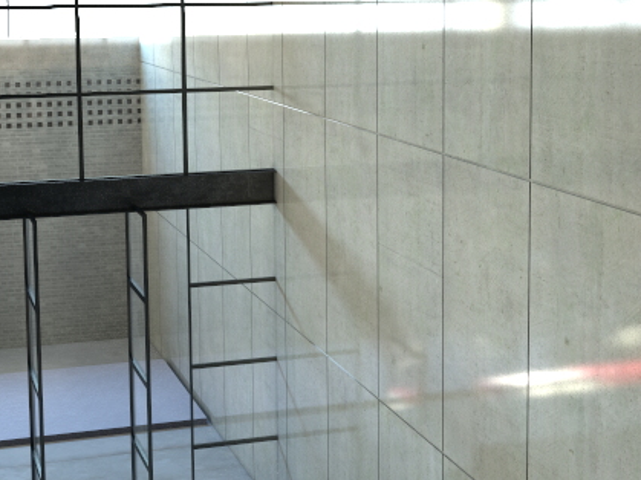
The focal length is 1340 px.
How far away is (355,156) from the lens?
1173cm

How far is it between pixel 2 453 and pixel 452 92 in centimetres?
961

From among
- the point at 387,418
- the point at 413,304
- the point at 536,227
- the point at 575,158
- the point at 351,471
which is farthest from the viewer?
the point at 351,471

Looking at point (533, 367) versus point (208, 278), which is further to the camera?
point (208, 278)

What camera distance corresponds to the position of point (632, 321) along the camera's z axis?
748cm

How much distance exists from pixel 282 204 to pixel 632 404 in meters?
6.97

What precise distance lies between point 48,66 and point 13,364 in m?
8.56

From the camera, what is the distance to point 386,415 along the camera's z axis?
1144 centimetres

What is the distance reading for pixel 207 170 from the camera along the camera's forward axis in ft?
46.1

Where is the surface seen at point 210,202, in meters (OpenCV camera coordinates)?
(-1.16, -0.40, 14.11)

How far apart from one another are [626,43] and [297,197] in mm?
6527

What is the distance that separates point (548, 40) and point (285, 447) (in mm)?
7478

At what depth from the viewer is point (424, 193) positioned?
10.3 meters

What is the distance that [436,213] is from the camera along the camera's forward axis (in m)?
10.1

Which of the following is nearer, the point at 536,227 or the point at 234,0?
the point at 536,227

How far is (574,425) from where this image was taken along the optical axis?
324 inches

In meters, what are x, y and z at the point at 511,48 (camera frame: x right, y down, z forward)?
(1.24, -1.25, 8.64)

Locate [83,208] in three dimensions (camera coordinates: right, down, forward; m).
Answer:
(-2.42, -0.33, 13.72)

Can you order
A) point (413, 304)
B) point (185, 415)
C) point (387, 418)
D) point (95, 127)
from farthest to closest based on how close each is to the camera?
point (185, 415)
point (95, 127)
point (387, 418)
point (413, 304)

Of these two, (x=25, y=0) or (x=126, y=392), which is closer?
(x=25, y=0)

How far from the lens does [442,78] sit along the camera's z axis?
32.0 ft

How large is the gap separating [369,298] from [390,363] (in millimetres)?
666

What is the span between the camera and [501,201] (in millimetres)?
8978
